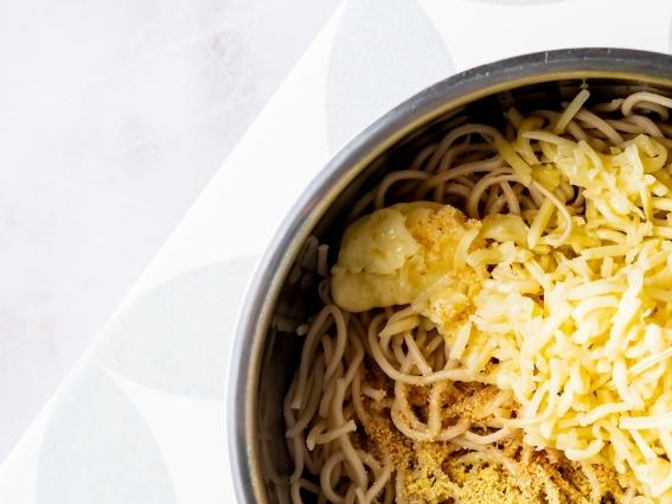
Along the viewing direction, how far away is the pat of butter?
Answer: Roughly 0.481 m.
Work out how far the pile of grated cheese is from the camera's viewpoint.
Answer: Roughly 0.477 m.
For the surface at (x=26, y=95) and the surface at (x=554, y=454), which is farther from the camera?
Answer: The surface at (x=26, y=95).
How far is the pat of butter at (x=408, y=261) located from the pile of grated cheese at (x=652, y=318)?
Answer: Roughly 0.057 m.
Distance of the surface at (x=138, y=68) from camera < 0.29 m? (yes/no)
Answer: No.
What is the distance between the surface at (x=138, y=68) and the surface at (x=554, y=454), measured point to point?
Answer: Roughly 0.164 m.
